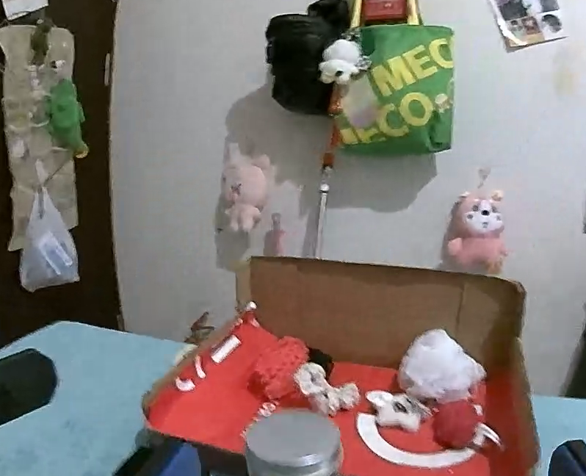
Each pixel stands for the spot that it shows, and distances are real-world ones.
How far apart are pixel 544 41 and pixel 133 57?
146.6 cm

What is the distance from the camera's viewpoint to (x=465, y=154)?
1.277 meters

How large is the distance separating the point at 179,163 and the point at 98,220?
0.418m

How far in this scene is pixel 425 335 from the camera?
0.500 metres

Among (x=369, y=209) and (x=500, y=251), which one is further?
(x=369, y=209)

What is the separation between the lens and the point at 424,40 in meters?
1.101

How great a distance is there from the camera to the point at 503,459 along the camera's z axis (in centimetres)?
35.3

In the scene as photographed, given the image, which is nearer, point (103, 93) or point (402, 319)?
point (402, 319)

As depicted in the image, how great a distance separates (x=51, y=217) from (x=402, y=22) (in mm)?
1211

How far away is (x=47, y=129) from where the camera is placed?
1.372 metres

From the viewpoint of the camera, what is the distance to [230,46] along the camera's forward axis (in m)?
1.491

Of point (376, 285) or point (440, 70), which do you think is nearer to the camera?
point (376, 285)

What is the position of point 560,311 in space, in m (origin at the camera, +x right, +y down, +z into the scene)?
(0.836, 0.209, 1.234)

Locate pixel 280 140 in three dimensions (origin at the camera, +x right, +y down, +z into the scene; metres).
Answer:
(-0.048, -0.323, 1.484)

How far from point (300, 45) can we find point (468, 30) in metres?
0.508

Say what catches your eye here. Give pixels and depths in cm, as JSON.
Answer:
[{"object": "cardboard box", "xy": [389, 304], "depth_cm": 54.9}, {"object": "white pouf", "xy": [436, 365], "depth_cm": 46.5}, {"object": "small white toy", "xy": [398, 409], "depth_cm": 45.0}, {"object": "red yarn ball", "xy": [457, 421], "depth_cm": 39.3}]

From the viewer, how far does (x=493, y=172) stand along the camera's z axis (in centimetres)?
125.5

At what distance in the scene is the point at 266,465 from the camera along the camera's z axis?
22.2cm
